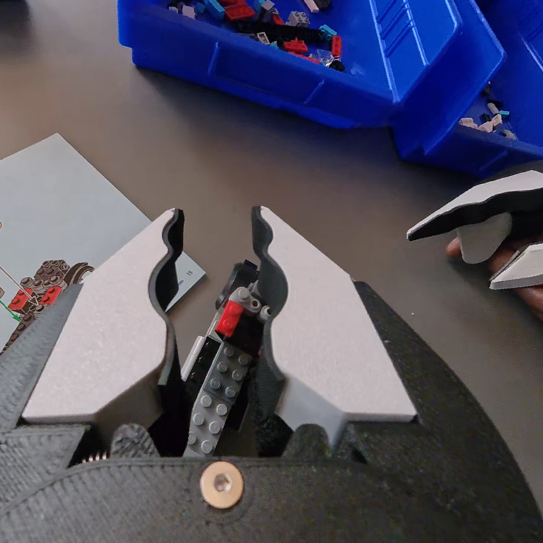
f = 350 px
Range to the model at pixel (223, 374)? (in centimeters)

~16 cm

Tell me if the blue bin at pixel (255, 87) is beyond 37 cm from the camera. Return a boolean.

false

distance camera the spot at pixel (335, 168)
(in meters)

~0.29 m

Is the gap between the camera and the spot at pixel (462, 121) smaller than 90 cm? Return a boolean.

true

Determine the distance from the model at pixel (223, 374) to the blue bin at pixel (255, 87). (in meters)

~0.20 m

